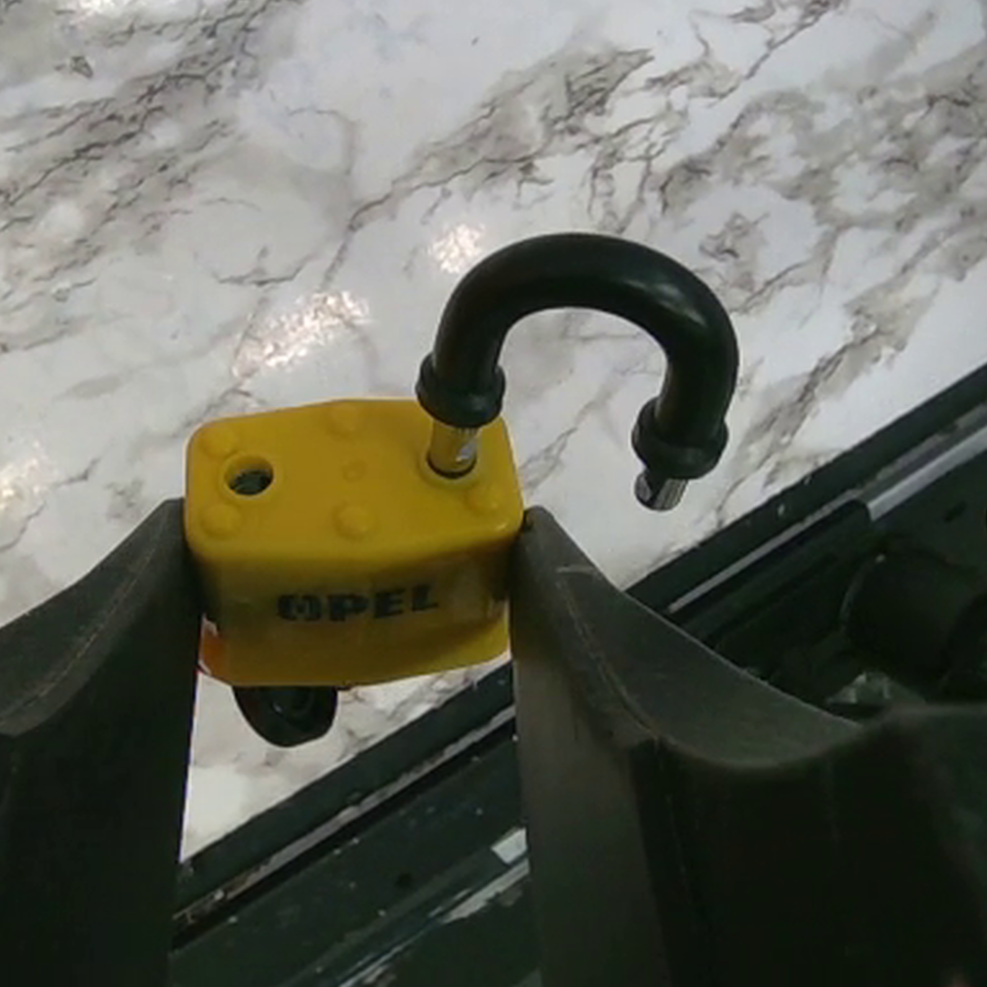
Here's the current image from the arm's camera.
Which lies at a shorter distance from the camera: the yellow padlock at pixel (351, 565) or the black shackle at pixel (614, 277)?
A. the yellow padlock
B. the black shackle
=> B
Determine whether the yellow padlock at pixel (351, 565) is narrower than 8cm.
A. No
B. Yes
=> B
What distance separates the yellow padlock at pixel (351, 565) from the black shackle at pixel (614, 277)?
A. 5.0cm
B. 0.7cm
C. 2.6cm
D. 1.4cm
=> A
